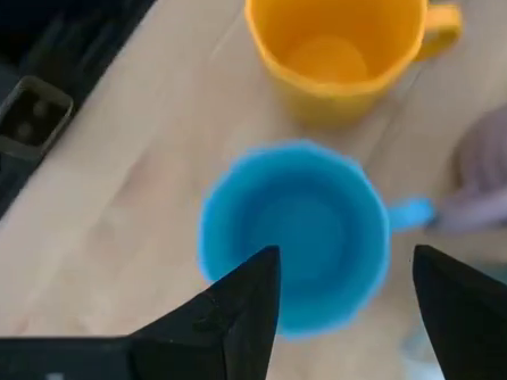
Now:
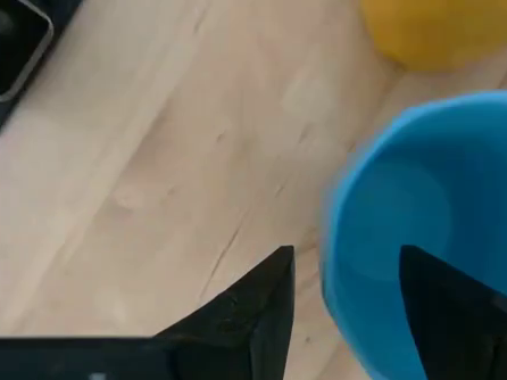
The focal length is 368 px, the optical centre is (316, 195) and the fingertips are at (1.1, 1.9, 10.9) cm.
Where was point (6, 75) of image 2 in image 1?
[41, 136]
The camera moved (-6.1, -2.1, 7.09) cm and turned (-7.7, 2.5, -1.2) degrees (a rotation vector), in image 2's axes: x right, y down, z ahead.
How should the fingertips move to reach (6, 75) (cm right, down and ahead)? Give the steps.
In image 1: (41, 136)
Lens distortion: small
Corrected for the turn = (41, 136) rotated by (7.7, -2.5, 1.2) degrees = (7, 74)
Disparity in x = 7 - 6 = 1 px, too small to triangulate
Depth ≈ 16.4 cm
Right of the camera ≈ -14.0 cm
Down from the camera ≈ -5.4 cm
Offset = (right, down, depth) - fingertips = (-14.0, -5.4, 16.4) - (1.1, 1.9, 10.9) = (-15.1, -7.3, 5.5) cm
Between the fingers? no
